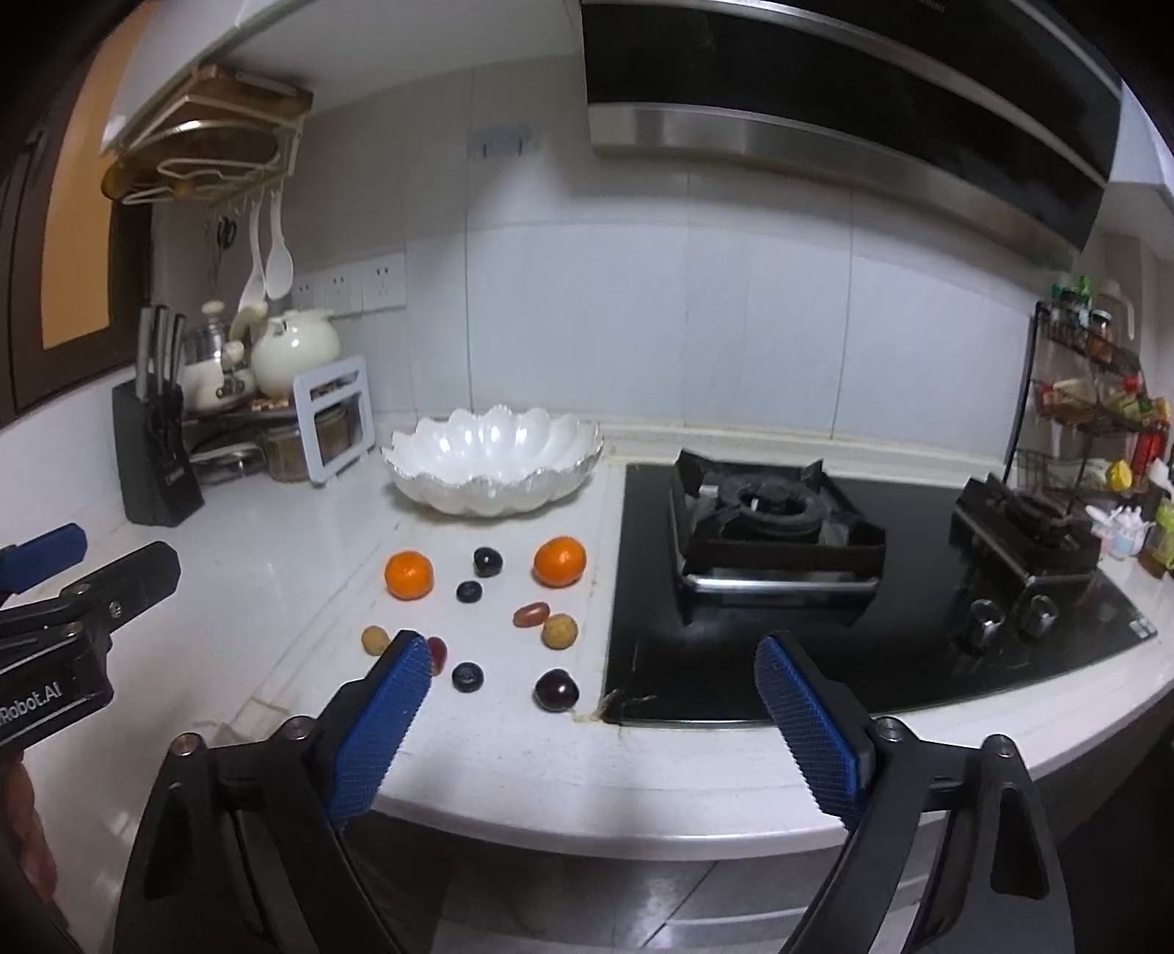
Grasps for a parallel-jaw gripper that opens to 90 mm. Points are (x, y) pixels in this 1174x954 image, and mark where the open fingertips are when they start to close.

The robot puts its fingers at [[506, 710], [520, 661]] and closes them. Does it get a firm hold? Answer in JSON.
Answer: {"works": false, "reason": "misses"}

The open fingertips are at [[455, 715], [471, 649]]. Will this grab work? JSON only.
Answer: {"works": true}

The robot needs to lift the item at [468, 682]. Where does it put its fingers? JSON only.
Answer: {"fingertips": [[466, 705], [470, 658]]}

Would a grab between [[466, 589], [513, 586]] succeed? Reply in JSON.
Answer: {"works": false, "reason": "misses"}

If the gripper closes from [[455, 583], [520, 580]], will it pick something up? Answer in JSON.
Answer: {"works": false, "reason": "misses"}

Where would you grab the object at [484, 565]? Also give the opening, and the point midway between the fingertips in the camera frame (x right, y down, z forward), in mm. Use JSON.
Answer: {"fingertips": [[468, 557], [511, 580]], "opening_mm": 60, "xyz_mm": [-97, 60, 411]}

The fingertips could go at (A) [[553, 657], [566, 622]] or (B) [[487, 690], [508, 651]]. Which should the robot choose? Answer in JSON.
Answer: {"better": "A", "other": "misses"}

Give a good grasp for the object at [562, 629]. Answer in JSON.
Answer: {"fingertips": [[520, 637], [602, 637]]}

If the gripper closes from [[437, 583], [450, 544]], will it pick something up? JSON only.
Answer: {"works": false, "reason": "finger_hits_object"}

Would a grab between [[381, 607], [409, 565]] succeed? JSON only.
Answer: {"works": true}

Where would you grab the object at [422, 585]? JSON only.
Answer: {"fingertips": [[373, 597], [451, 574]]}

